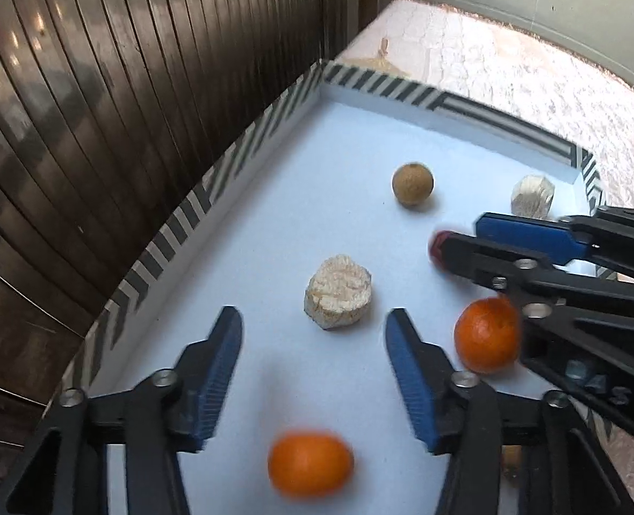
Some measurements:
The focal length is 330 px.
Question: is the blurred orange at (310,464) more distant from the lens than the white tray at (348,128)
True or false?
Answer: False

Question: Find the depth of the ribbed metal shutter at (74,100). No need to be exact.
Answer: 163 millimeters

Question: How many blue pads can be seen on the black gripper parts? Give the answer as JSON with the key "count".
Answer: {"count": 3}

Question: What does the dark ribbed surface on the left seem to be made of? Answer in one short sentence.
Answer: It seems to be made of shiny metal.

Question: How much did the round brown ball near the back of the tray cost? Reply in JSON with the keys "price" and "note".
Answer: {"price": null, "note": "The photo can't show what the ball cost."}

